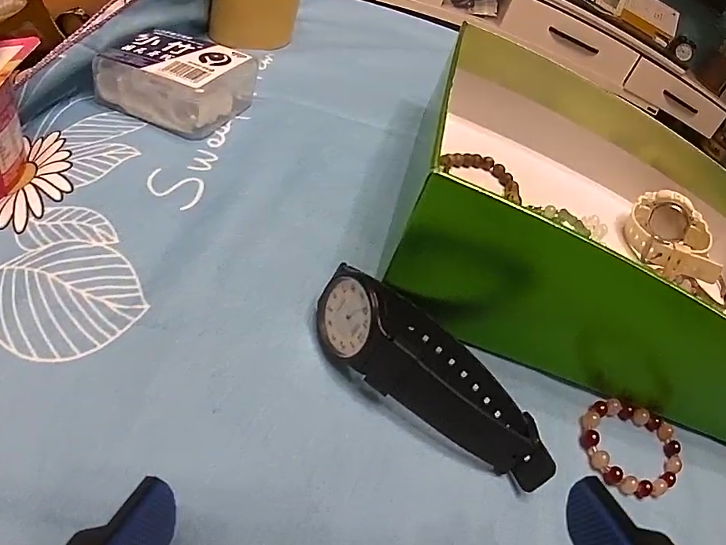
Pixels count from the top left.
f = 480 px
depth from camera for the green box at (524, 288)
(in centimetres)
17.2 cm
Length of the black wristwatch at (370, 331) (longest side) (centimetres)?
10.2 cm
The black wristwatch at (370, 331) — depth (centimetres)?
16.4 cm
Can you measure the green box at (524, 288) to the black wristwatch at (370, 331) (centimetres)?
6.0 cm
